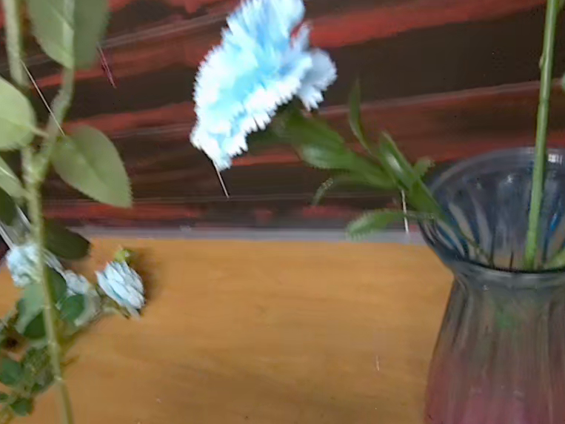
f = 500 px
The spot at (554, 295) or the spot at (163, 379), which one's closer? The spot at (554, 295).
The spot at (261, 234) or the spot at (530, 355), which one's closer? The spot at (530, 355).
The spot at (114, 193) or the spot at (501, 101), which one's closer? The spot at (114, 193).
